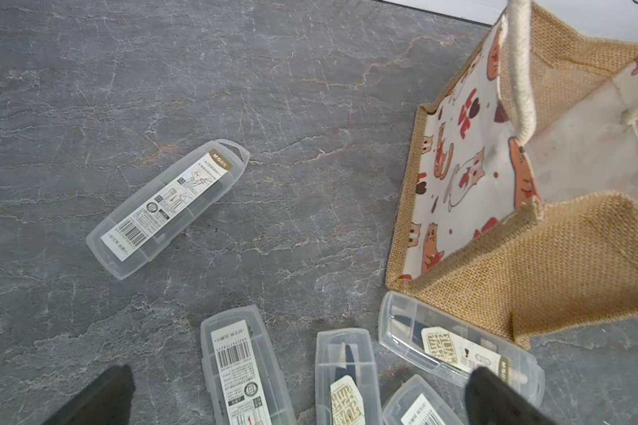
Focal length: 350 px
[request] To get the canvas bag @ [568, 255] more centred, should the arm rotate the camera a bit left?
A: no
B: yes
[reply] A: no
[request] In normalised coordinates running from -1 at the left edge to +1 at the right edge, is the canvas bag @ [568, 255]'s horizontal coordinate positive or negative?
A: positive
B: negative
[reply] A: positive
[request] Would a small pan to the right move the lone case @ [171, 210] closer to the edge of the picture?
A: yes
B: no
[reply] A: yes
